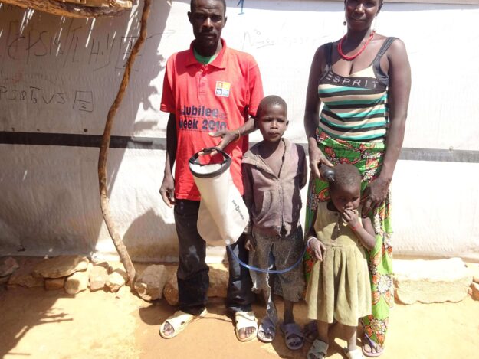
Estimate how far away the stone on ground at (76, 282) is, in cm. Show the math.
Edge pixels: (64, 283), (89, 283)
True span ≈ 19.1 cm
Apparent span = 89 - 64 = 25 px
Focal length ≈ 390 px
Distance = focal length × true span / apparent span = 390 × 19.1 / 25 = 298.0 cm
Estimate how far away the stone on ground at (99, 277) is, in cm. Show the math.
Edge pixels: (98, 263), (98, 290)
True span ≈ 20.8 cm
Apparent span = 290 - 263 = 27 px
Distance = focal length × true span / apparent span = 390 × 20.8 / 27 = 300.4 cm
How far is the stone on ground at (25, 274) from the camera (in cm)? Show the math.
Edge pixels: (8, 279), (44, 279)
True span ≈ 28.3 cm
Apparent span = 44 - 8 = 36 px
Distance = focal length × true span / apparent span = 390 × 28.3 / 36 = 306.6 cm
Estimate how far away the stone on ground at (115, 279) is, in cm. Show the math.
Edge pixels: (115, 270), (115, 292)
True span ≈ 17.0 cm
Apparent span = 292 - 270 = 22 px
Distance = focal length × true span / apparent span = 390 × 17.0 / 22 = 301.4 cm
